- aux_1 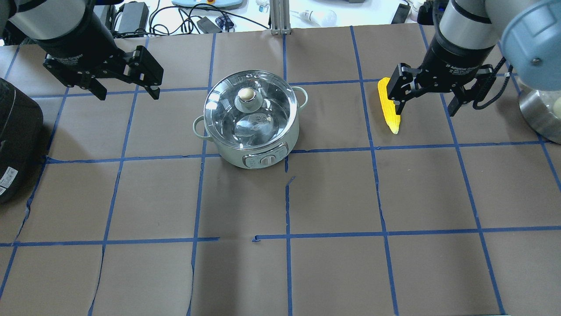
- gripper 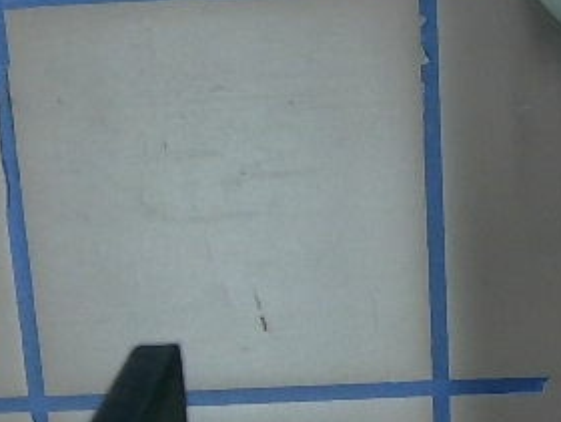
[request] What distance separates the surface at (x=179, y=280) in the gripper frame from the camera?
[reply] about 557 mm
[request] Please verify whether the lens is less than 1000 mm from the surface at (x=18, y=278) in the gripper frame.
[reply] yes
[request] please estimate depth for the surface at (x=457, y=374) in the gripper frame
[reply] about 550 mm
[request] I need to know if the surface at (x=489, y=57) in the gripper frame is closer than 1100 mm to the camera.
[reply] yes
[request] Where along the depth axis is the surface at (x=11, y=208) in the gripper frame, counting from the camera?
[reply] about 559 mm
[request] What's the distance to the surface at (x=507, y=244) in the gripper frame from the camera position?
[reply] about 527 mm
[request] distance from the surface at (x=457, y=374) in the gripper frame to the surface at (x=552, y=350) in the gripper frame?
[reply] about 57 mm
